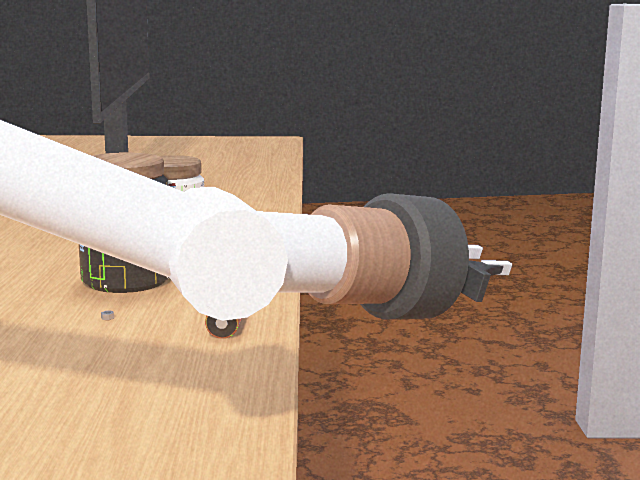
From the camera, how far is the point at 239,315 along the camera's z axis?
0.463m

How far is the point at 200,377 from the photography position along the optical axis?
638 mm

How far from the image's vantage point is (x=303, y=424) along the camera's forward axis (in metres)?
2.156

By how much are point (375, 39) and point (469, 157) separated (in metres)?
0.773

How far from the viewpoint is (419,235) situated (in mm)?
529

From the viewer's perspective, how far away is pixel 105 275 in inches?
32.02

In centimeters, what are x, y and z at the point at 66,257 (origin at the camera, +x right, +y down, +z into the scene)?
(-25.7, 1.8, 93.6)

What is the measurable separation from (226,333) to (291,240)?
0.242m

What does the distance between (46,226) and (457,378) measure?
2.070m

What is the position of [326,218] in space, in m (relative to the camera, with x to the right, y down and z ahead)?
(0.004, -0.012, 0.516)

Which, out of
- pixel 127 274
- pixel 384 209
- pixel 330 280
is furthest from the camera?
pixel 127 274

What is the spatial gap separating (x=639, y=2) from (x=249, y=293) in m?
4.679

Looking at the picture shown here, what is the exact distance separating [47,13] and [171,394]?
12.512 feet

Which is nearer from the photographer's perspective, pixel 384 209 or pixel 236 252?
pixel 236 252

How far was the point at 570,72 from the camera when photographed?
4.679m

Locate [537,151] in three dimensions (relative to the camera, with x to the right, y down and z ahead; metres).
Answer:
(1.118, -0.455, 4.746)

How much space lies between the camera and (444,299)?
54.5cm

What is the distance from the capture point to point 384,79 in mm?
4484

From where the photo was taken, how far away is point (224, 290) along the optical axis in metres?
0.457

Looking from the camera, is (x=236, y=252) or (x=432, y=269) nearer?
(x=236, y=252)

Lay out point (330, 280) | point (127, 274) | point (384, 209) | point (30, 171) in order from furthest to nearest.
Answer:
point (127, 274)
point (384, 209)
point (330, 280)
point (30, 171)

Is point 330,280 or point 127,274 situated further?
point 127,274

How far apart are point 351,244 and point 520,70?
4.314 m
